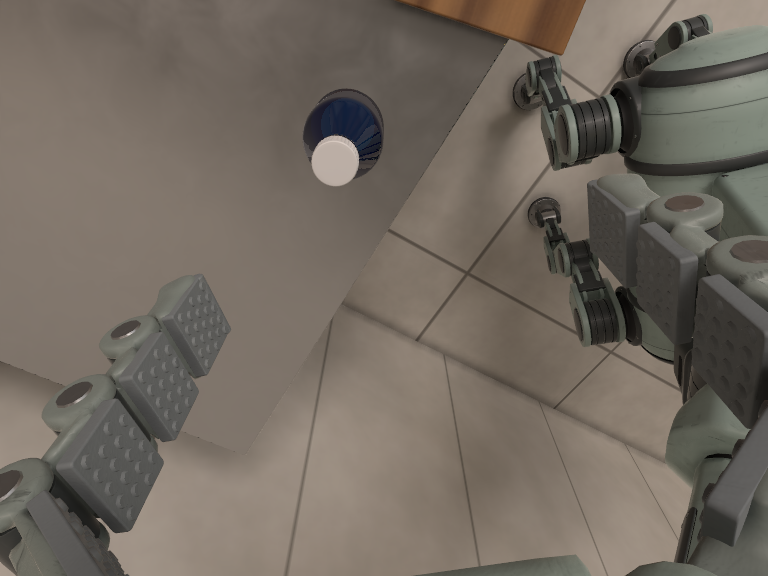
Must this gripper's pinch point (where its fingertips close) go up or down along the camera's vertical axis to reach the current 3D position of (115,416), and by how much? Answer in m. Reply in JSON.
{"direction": "down", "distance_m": 0.036}

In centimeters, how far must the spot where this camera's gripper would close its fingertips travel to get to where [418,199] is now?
129.4

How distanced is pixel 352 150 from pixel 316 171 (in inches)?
1.14

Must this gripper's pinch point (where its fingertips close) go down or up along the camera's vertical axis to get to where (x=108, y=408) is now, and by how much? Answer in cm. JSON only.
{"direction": "down", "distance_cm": 3.4}

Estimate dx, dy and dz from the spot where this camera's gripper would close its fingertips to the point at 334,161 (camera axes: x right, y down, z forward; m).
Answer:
(-0.037, -0.078, 0.183)

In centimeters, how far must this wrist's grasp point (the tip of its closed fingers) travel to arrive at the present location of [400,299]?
143.2

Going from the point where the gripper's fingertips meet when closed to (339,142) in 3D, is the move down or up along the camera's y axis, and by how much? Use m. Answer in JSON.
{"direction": "up", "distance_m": 0.089}

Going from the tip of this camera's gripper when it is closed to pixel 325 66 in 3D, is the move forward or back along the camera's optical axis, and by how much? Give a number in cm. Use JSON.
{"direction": "forward", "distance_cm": 27.3}

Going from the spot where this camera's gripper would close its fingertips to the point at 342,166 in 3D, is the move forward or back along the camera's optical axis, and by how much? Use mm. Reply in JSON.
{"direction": "forward", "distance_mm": 184}

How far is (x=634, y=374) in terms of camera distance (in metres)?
1.73

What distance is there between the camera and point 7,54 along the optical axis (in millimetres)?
419

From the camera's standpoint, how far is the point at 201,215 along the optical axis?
48.9 centimetres

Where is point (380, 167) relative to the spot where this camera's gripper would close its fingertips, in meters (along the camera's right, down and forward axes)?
(-0.006, -0.106, 0.315)

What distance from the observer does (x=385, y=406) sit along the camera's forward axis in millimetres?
1295

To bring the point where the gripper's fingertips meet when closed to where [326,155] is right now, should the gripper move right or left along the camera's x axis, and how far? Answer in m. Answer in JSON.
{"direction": "left", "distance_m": 0.042}

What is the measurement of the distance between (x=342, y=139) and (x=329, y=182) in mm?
30

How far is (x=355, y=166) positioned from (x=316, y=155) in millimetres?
27

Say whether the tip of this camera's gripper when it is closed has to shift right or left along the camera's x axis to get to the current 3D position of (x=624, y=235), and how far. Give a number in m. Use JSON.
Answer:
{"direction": "right", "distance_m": 0.056}

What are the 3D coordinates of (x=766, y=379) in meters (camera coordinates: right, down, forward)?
(0.062, 0.015, 0.079)

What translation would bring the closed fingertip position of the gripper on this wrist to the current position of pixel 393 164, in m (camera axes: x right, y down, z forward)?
(0.006, -0.109, 0.314)
